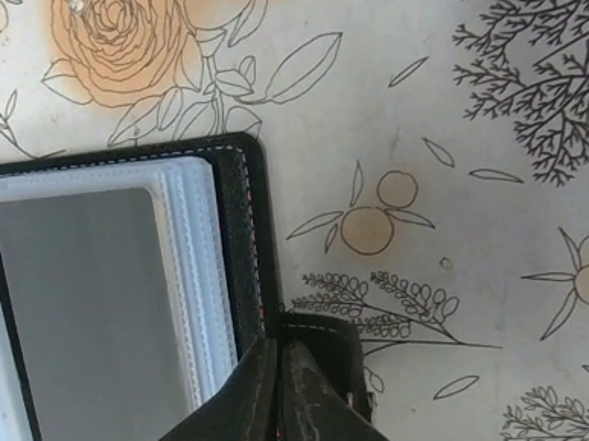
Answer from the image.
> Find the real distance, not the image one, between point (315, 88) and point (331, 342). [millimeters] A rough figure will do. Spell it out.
Fifty-five millimetres.
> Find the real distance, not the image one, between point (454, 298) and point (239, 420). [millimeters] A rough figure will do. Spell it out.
Sixty-one millimetres.
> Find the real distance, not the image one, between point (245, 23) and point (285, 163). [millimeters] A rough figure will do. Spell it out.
Thirty-one millimetres.
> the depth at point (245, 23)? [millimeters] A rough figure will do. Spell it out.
One hundred forty-five millimetres.
